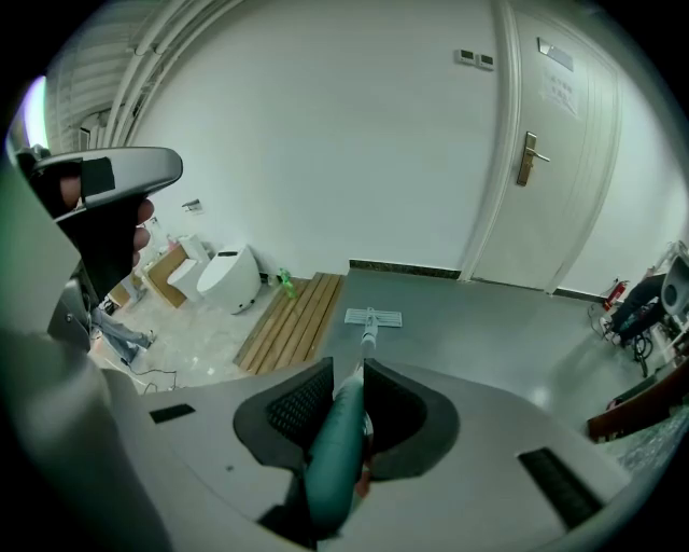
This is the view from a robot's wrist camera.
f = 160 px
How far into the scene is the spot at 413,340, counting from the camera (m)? around 1.02 meters
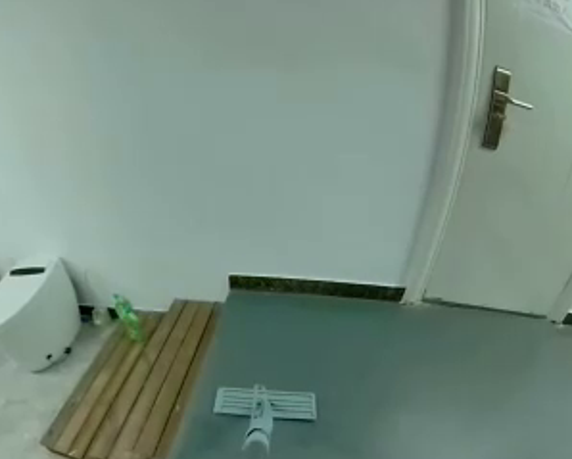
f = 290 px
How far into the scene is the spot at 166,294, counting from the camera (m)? around 1.79 meters
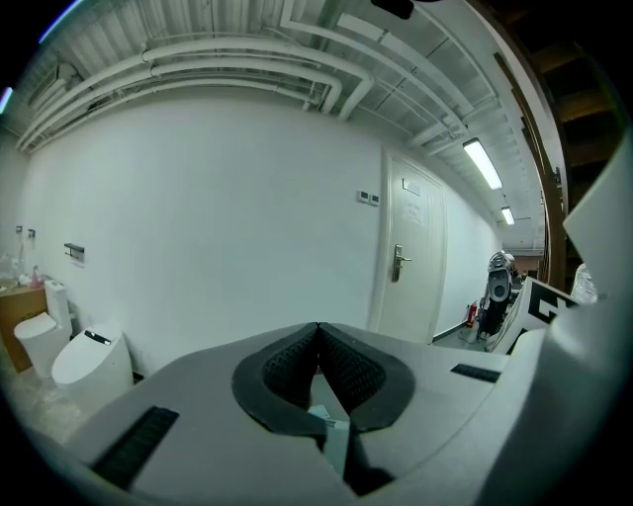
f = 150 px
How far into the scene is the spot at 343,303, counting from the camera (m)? around 1.23 meters
